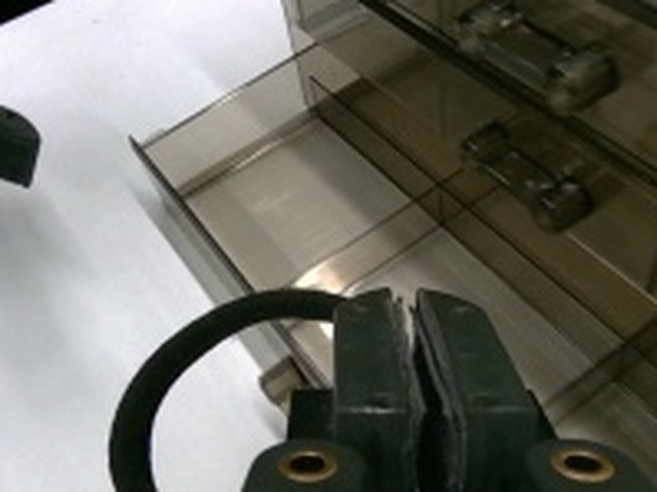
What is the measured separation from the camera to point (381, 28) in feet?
0.669

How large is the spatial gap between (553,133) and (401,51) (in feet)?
0.190

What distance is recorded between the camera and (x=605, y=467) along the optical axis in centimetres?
6.7

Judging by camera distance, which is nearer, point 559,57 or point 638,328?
point 559,57

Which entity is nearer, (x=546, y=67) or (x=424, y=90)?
(x=546, y=67)

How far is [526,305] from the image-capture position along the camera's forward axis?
0.206 meters

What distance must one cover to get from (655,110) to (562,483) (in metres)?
0.090

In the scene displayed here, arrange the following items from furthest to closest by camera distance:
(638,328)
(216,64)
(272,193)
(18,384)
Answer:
(216,64) > (272,193) > (18,384) > (638,328)

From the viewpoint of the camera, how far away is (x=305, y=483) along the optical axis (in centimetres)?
6.5

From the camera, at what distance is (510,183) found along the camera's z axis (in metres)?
0.173

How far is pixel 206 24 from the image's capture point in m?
0.338

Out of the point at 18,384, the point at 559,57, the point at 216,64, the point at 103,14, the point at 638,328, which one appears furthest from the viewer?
the point at 103,14

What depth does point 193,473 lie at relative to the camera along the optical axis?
0.191 metres

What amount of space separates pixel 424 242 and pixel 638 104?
100 mm

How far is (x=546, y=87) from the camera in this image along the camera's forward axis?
138 millimetres

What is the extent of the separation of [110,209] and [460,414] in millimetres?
218

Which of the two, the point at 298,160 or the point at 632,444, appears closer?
the point at 632,444

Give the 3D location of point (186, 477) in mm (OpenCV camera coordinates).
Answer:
(-38, 63, 191)

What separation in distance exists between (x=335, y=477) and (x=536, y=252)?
0.137 meters

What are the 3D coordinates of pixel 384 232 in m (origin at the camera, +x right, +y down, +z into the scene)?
(0.018, -0.004, 0.233)

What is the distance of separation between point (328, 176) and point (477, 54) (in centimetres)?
10.8

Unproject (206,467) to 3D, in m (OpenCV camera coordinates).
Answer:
(-0.033, 0.060, 0.192)

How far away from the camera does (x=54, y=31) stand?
0.355 metres
